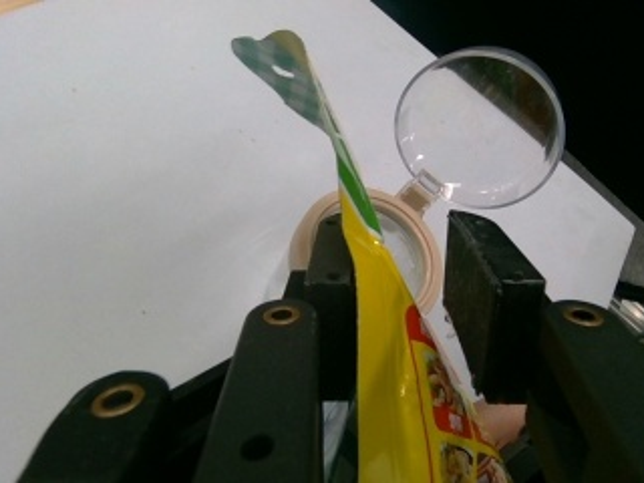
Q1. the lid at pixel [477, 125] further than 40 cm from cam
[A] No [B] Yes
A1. A

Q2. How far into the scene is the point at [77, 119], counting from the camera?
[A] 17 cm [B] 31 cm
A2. B

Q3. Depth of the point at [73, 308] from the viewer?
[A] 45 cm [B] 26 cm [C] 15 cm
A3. B

